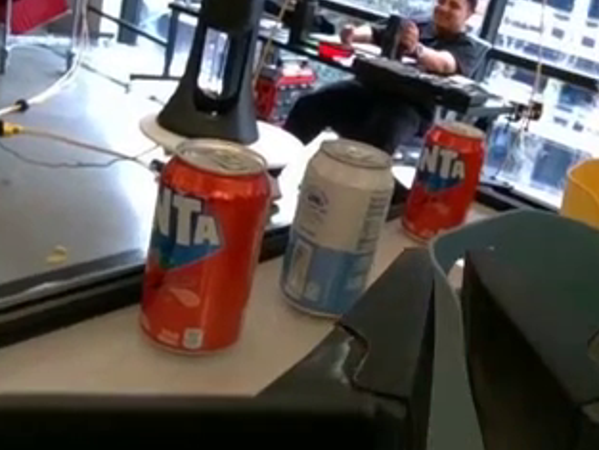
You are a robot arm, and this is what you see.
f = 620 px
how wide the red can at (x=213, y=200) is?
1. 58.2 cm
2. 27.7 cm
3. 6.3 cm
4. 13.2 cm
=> 3
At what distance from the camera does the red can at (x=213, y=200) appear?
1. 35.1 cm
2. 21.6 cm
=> 1
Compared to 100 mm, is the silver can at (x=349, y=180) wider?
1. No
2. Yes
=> 1
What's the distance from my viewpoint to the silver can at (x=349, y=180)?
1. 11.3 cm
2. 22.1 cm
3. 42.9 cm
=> 3
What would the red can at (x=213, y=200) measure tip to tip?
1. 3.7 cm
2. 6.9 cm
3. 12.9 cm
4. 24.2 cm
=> 3
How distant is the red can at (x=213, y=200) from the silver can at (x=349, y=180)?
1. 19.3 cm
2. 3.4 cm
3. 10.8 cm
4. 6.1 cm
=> 3
